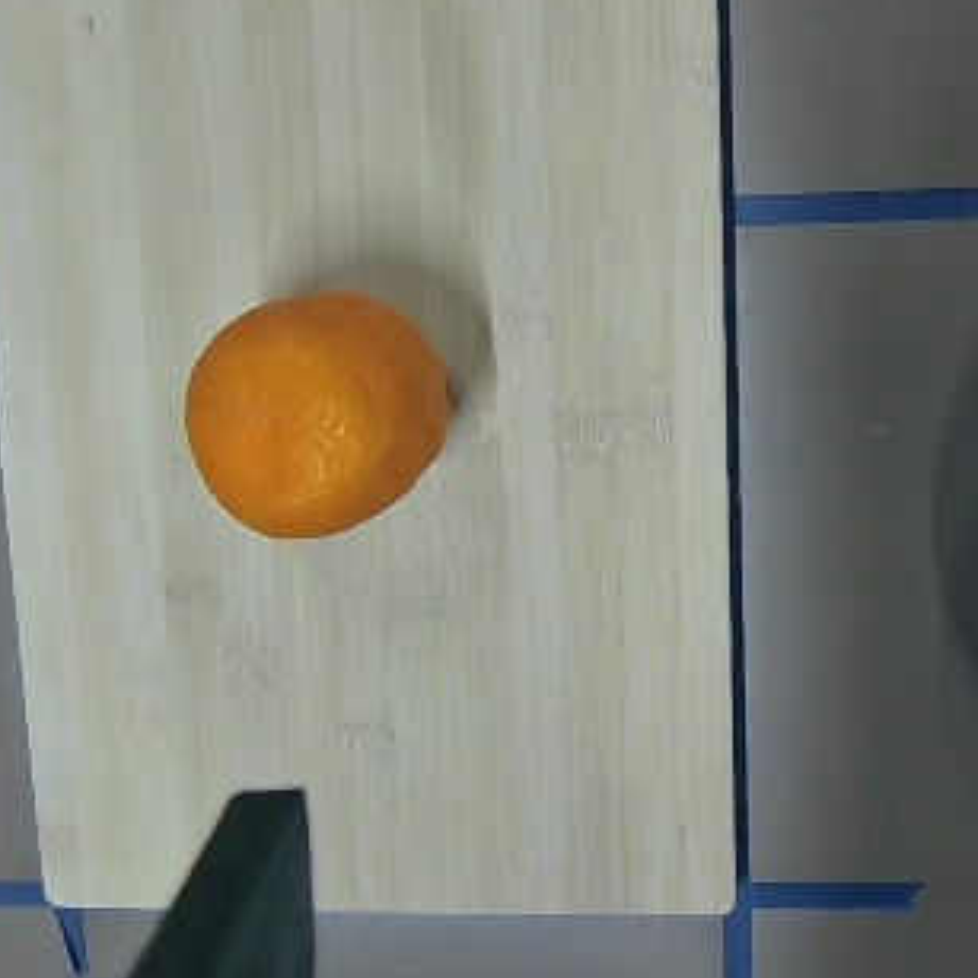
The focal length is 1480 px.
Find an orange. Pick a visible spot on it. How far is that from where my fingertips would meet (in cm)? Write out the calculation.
Where the fingertips would meet: at (747, 825), depth ≈ 16.0 cm
Orange: at (316, 399), depth ≈ 41.9 cm
Ahead = object depth - fingertip depth = 41.9 - 16.0 = 25.9 cm
Right of the fingertips ≈ -10.2 cm
Down from the fingertips ≈ -2.8 cm
Straight-line distance = sqrt(ahead^2 + right^2 + down^2) = sqrt(25.9^2 + (-10.2)^2 + (-2.8)^2) = 28.0 cm
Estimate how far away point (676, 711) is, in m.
0.501
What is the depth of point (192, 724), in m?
0.511
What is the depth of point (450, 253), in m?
0.481
